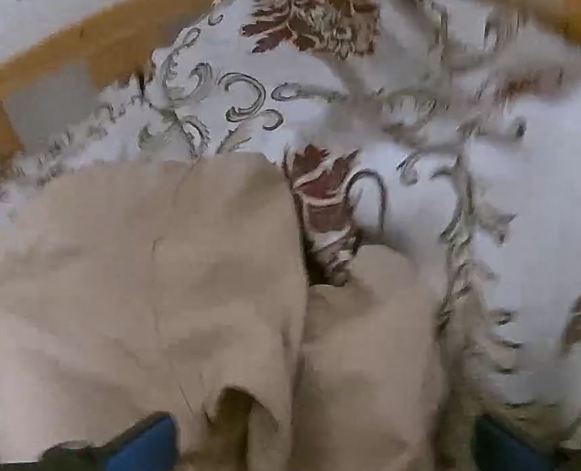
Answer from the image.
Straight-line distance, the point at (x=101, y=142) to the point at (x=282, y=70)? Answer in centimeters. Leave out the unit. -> 23
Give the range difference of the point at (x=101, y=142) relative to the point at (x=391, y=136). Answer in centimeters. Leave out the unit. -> 23
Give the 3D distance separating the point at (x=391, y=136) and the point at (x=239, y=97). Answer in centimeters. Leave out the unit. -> 20
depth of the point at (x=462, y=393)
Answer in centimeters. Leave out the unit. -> 17
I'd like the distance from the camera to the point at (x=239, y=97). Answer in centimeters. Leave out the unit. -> 47
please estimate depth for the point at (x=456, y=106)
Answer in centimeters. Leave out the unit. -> 33
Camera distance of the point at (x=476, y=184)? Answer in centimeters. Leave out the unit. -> 21
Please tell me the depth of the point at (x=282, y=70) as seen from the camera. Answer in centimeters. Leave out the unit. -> 46
